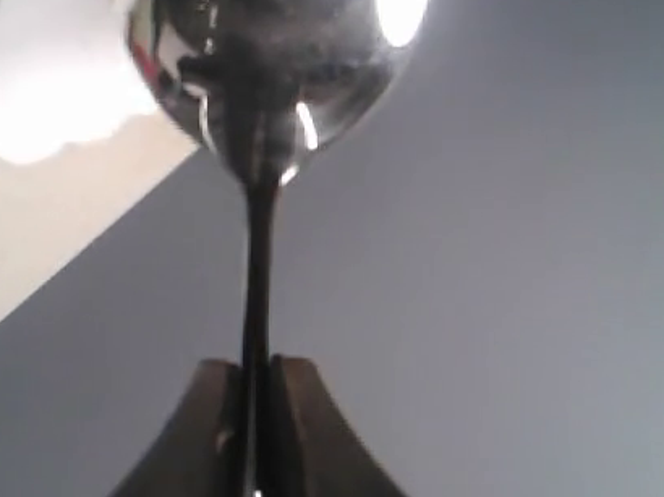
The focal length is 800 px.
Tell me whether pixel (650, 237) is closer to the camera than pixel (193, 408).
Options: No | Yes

No

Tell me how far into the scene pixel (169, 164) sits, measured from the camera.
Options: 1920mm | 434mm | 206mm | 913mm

434mm

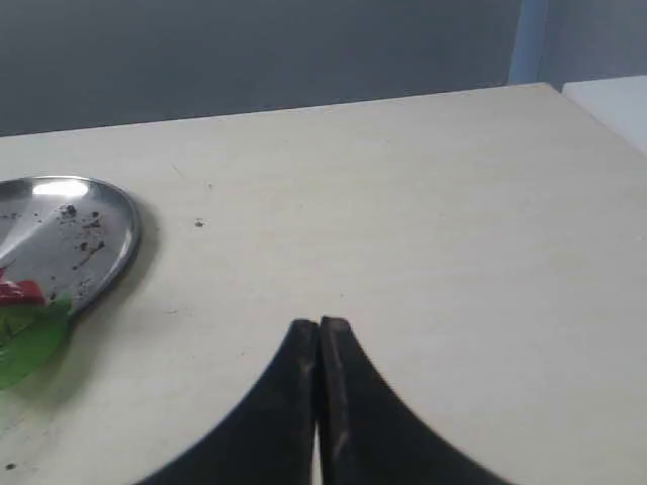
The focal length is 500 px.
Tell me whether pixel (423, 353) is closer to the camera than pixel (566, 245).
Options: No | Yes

Yes

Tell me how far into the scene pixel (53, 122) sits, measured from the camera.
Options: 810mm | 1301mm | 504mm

810mm

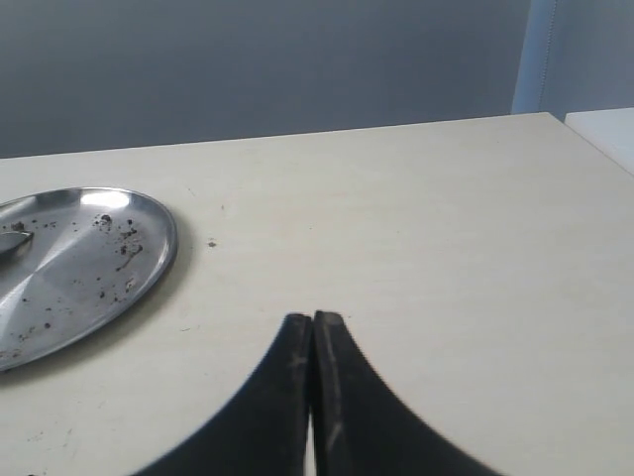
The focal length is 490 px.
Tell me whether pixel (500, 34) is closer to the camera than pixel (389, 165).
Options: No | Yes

No

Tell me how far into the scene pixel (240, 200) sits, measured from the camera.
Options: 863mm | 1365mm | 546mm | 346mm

546mm

